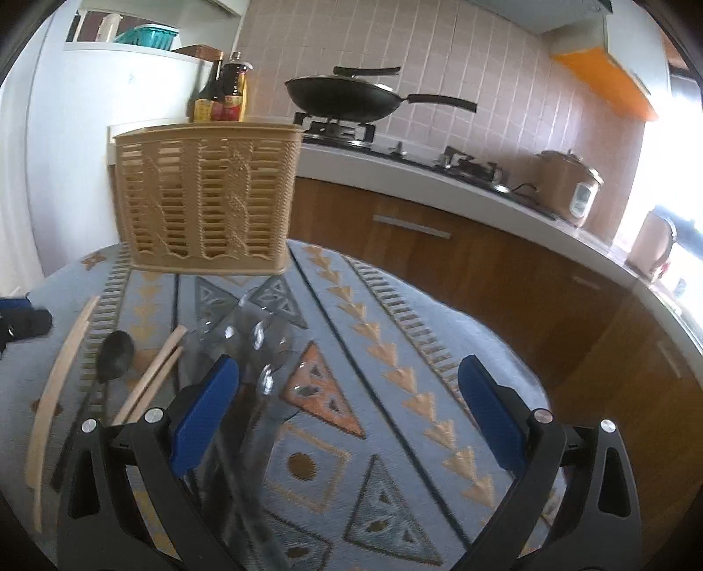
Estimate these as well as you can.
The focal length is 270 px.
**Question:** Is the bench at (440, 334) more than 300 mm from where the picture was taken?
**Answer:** no

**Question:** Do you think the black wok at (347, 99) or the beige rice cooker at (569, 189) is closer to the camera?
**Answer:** black wok

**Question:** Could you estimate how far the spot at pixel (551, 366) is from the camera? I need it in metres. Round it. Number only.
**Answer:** 0.66

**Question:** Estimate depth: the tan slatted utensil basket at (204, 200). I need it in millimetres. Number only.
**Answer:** 205

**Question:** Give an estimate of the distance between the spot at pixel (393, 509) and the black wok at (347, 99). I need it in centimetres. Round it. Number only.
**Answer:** 68

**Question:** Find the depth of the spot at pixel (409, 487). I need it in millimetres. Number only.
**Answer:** 126

